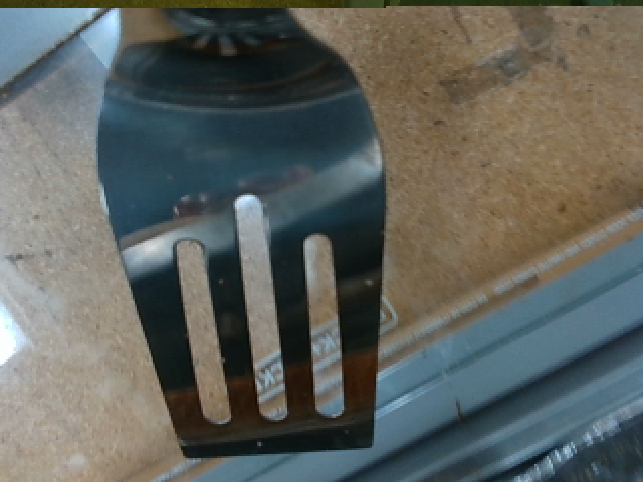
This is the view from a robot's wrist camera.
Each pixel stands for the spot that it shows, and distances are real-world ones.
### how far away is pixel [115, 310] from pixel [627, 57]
Just about 22.3 cm.

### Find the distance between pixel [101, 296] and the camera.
Approximately 25.8 cm.

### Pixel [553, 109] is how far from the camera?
That's 23.0 cm.

